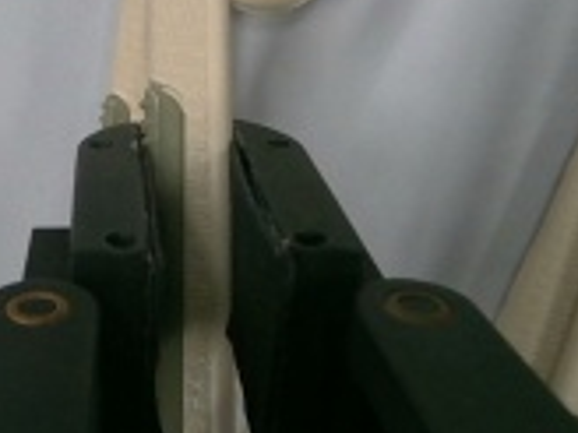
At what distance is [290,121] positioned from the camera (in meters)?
0.14

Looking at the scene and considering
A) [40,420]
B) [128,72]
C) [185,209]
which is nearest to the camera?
[40,420]

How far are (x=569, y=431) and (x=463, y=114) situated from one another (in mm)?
83

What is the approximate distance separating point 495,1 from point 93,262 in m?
0.09

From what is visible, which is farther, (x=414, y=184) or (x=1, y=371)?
(x=414, y=184)

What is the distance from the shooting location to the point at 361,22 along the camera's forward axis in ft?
0.44

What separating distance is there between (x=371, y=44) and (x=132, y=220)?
2.82 inches

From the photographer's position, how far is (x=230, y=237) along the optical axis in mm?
90

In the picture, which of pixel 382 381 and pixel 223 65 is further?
pixel 223 65

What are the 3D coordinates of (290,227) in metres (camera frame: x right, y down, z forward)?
(0.000, 0.001, 0.076)

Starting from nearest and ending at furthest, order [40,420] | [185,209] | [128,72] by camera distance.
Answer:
[40,420] < [185,209] < [128,72]

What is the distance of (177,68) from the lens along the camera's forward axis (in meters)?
0.09

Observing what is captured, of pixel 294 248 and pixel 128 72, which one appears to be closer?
pixel 294 248

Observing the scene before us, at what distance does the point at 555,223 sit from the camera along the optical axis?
134mm

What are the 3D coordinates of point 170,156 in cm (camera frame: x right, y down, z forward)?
(-1.4, -0.7, 8.9)

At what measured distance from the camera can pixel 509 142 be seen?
0.14 meters

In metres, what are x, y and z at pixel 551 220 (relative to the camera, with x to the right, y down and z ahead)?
(0.040, 0.000, 0.135)

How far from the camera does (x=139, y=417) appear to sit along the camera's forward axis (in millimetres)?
75

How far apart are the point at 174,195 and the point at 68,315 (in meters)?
0.03

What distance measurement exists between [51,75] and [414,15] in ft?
0.21

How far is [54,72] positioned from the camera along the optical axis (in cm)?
13.6

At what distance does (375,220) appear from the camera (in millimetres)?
138
